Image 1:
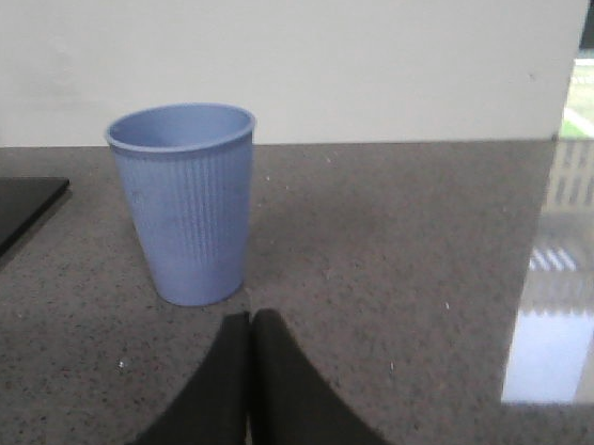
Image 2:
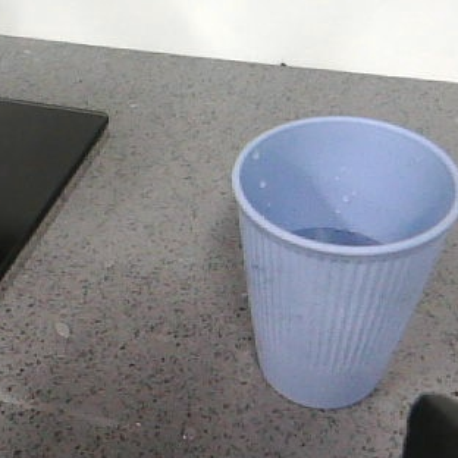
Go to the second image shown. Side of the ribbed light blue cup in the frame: right.
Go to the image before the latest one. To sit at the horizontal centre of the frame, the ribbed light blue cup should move right.
